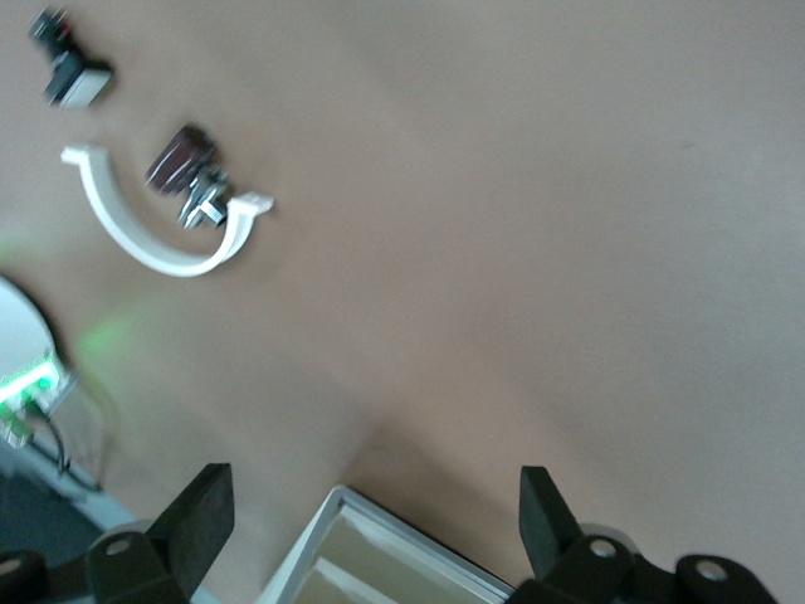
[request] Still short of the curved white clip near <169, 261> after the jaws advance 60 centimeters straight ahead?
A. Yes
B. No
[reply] B. No
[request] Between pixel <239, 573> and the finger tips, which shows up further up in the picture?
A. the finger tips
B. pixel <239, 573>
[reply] A. the finger tips
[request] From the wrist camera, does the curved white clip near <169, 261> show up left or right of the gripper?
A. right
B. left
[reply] B. left
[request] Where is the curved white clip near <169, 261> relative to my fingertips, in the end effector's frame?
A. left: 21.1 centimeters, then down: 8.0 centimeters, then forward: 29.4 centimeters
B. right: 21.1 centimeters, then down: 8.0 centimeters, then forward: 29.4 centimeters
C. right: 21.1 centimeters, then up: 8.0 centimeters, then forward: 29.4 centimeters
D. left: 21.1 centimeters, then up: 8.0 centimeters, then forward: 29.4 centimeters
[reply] D. left: 21.1 centimeters, then up: 8.0 centimeters, then forward: 29.4 centimeters
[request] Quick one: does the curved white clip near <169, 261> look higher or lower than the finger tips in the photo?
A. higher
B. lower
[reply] A. higher
